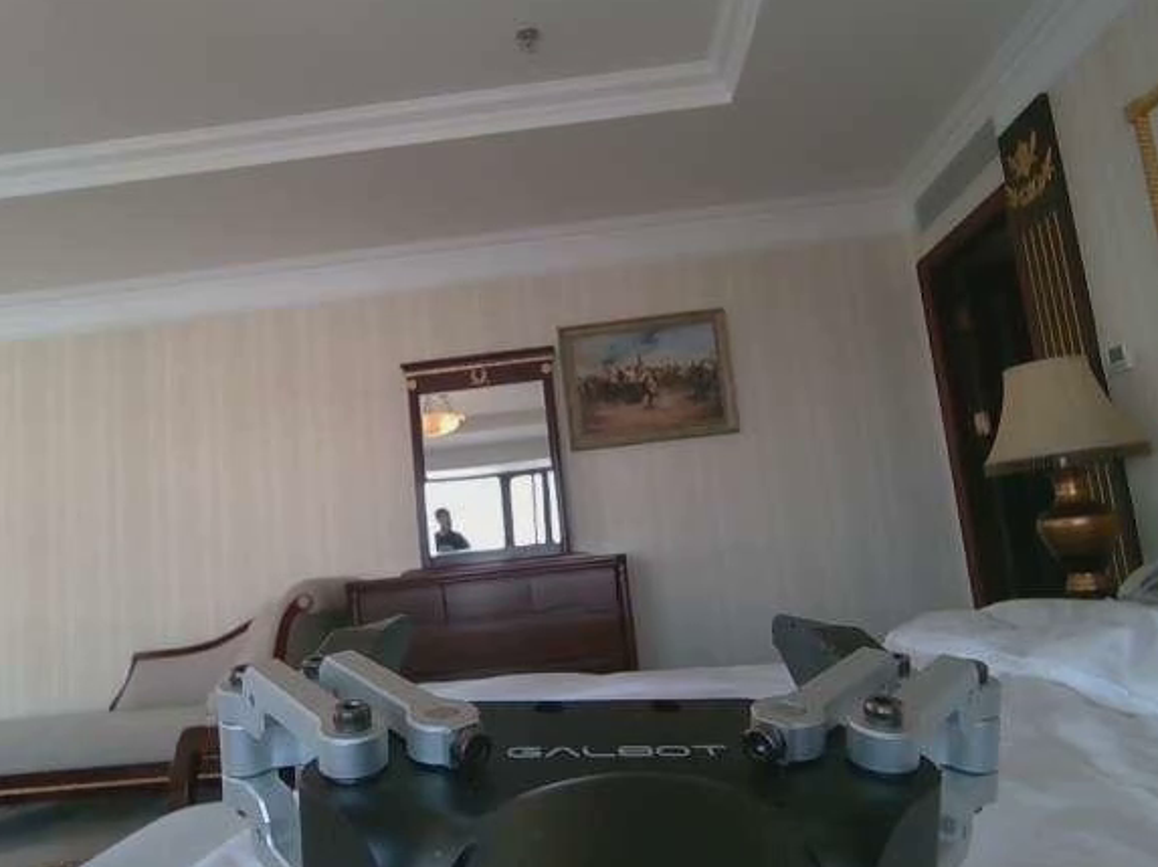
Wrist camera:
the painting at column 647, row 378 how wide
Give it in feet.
2.6

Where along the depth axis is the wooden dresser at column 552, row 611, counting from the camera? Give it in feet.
10.8

